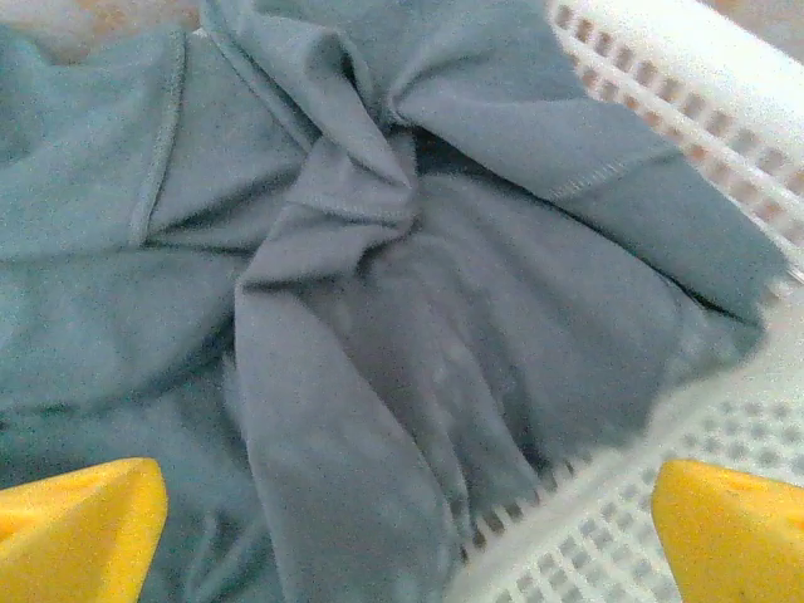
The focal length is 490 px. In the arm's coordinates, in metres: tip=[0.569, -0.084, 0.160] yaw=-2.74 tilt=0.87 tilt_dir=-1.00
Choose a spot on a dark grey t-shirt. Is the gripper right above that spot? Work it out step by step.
Dark grey t-shirt: pixel (377, 315)
Going straight down, the gripper lands at: (458, 492)
Error right in the picture ≈ -0.027 m
Error up in the picture ≈ 0.064 m
Picture right, in the arm's axes = (cos(yaw), sin(yaw)) = (cos(-2.74), sin(-2.74)) = (-0.920, -0.391)
Picture up, in the arm's axes = (-sin(yaw), cos(yaw)) = (0.391, -0.920)
Move = error right · picture right + error up · picture up = -0.027 · (-0.920, -0.391) + 0.064 · (0.391, -0.920) = (0.050, -0.048) m
Goal = tip + move = (0.569, -0.084) + (0.050, -0.048) = (0.619, -0.132) m
Distance to move = √(0.050² + (-0.048)²) = 0.069 m
Lined up (within 0.02 m)? 0.069 ≥ 0.02, so no
